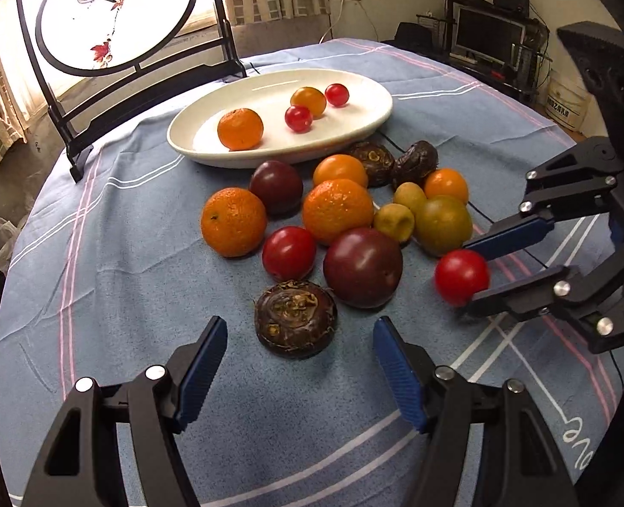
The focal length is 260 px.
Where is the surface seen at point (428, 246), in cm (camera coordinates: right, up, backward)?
(6.9, 0.4, -14.5)

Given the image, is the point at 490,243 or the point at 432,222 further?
the point at 432,222

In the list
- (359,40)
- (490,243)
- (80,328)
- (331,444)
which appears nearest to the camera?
(331,444)

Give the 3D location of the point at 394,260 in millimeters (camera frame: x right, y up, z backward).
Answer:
(42, -3, -128)

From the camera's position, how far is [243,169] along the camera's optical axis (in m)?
0.228

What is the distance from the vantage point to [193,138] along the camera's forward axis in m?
0.260

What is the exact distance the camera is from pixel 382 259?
4.92 inches

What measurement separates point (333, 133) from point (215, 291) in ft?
0.626

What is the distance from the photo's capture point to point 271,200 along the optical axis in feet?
0.567

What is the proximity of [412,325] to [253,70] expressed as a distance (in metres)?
0.595

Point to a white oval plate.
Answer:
(372, 121)

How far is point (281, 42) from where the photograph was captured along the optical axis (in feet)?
2.989

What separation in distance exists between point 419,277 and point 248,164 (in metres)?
0.153

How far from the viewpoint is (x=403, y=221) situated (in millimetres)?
149

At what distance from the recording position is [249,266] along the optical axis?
0.163m

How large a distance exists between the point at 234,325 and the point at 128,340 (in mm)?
75

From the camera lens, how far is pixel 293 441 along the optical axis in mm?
99

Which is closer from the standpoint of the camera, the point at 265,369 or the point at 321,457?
the point at 321,457
